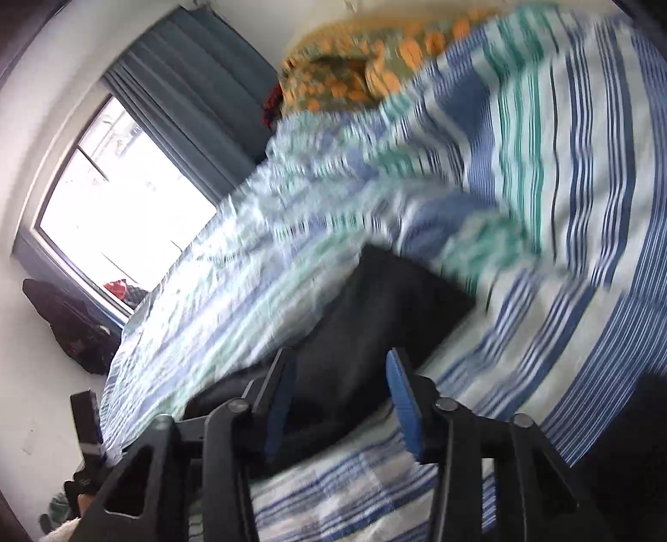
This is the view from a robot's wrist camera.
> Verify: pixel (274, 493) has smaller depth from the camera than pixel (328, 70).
Yes.
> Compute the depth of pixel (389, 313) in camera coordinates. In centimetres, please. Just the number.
19.5
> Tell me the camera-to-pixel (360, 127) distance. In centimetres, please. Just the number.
42.9
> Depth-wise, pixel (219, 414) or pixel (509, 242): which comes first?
pixel (219, 414)
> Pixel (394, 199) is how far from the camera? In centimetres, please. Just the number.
28.5
